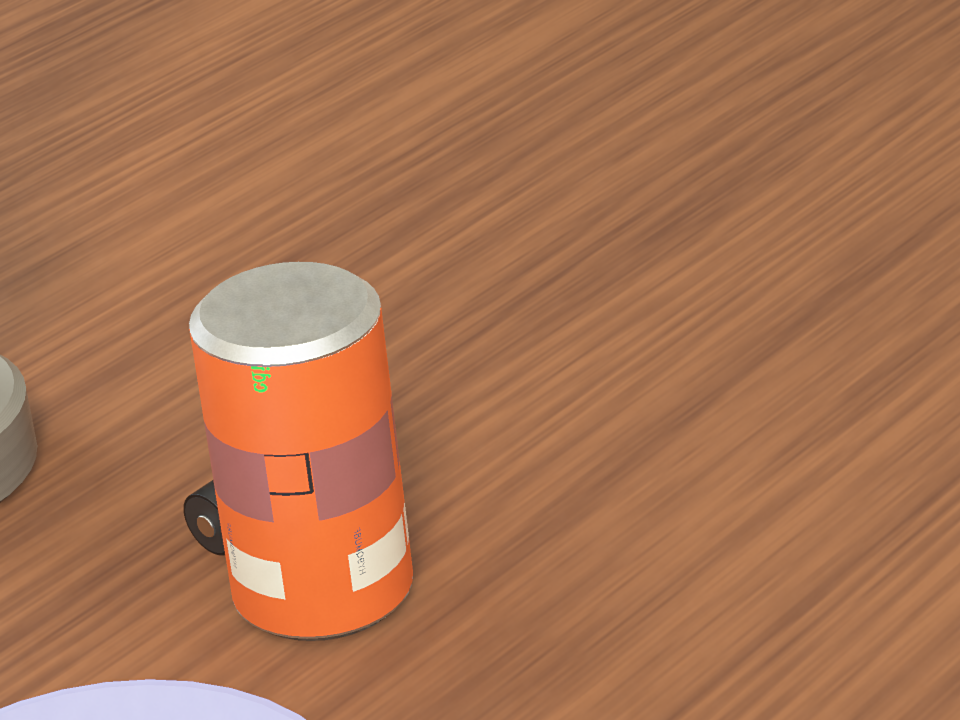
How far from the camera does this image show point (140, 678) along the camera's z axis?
1.052 metres

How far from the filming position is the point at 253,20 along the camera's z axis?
1.519 metres

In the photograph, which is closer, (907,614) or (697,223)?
(907,614)

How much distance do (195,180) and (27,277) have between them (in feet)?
0.343

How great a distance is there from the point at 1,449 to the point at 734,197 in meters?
0.357

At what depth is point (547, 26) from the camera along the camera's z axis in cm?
148.3

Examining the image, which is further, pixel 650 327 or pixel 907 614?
pixel 650 327

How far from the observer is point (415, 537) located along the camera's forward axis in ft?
3.647

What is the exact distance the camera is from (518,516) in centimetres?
111.7

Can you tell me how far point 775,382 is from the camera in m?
1.182

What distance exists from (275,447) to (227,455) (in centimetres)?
2.2

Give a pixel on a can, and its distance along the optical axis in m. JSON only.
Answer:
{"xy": [303, 449], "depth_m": 1.015}

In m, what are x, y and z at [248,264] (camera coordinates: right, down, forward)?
(-0.101, -0.042, 1.301)

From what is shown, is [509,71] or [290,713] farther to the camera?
[509,71]

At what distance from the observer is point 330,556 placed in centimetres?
103.9

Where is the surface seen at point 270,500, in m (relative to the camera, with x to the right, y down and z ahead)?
(-0.072, 0.048, 1.027)

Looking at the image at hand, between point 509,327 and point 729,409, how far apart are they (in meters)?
0.114

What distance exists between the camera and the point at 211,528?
110.4 centimetres
